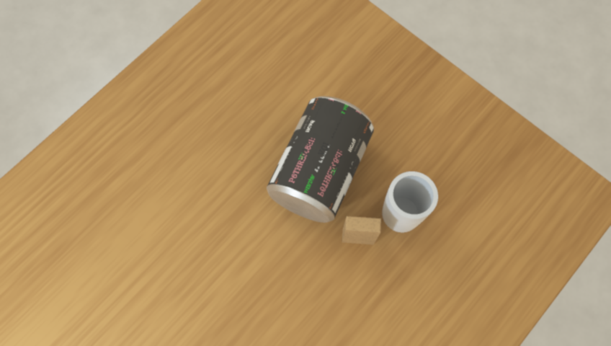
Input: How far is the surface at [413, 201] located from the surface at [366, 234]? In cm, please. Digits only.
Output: 8
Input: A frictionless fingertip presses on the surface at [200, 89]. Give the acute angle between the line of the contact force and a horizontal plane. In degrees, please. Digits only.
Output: 90
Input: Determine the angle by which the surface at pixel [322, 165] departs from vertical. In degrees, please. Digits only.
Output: 78
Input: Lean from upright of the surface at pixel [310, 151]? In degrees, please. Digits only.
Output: 78
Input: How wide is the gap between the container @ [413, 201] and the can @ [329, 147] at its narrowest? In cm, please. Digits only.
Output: 4
